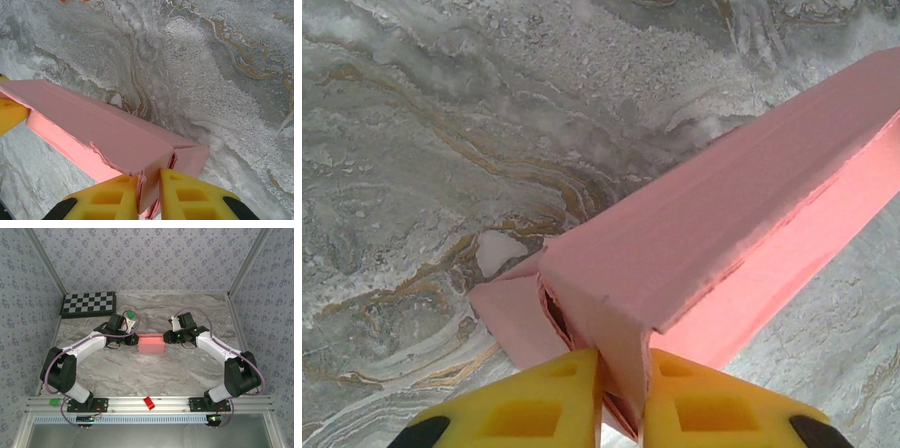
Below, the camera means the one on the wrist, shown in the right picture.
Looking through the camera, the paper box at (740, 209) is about 3.2 inches away.
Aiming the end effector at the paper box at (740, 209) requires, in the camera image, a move up.
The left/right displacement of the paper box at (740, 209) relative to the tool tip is 0.9 inches to the right.
